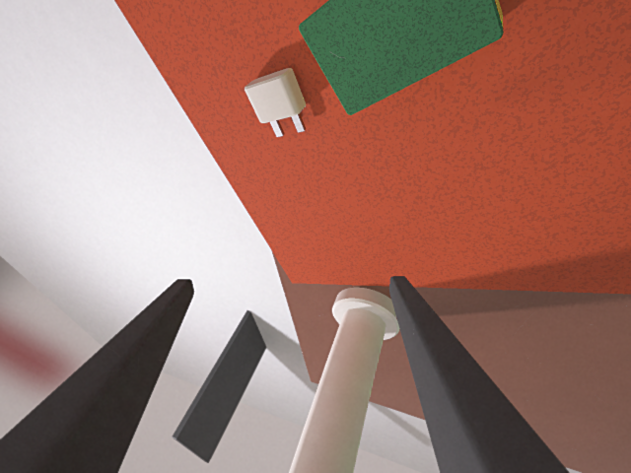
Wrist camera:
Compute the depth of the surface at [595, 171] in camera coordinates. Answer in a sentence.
The surface at [595, 171] sits about 231 mm away.
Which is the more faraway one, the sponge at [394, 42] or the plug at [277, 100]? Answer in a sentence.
The plug is the more distant one.
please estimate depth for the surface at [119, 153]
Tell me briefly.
Depth: 1701 mm.
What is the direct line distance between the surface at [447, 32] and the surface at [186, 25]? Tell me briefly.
approx 203 mm
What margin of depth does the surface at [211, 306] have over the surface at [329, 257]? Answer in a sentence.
It's 2225 mm deeper.
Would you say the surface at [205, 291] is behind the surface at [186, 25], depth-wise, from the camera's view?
yes
